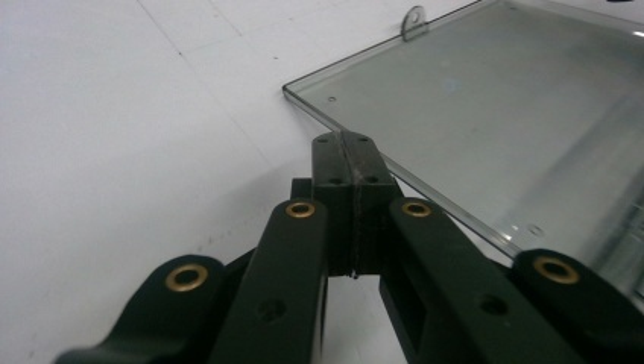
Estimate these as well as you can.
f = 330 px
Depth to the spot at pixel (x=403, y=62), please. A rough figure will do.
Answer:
172 millimeters
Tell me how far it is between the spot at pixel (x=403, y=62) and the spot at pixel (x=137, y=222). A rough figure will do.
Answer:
143 millimeters
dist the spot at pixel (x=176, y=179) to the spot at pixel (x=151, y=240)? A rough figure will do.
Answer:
23 millimeters
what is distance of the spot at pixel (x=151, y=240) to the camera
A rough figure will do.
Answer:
105 millimeters
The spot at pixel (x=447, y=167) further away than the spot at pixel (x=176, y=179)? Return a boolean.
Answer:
true
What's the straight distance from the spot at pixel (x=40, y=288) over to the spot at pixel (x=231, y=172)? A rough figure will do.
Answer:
65 millimeters
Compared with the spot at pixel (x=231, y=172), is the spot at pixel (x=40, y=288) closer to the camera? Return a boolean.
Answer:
true
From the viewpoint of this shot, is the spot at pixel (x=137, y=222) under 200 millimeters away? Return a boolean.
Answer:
true
